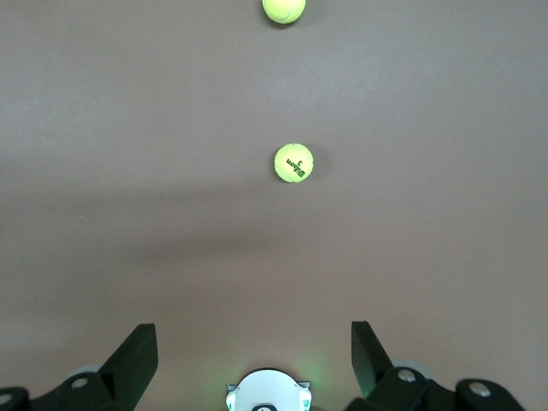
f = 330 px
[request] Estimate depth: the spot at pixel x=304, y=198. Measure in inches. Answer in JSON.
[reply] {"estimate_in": 25.0}
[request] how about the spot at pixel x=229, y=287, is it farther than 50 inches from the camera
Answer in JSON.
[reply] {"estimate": false}
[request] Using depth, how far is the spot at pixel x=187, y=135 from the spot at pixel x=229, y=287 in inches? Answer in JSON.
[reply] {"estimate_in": 12.3}
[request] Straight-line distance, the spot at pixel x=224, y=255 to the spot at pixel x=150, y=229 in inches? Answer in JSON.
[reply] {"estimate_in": 6.1}
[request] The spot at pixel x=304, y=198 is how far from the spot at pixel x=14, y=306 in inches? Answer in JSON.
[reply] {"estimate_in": 25.9}
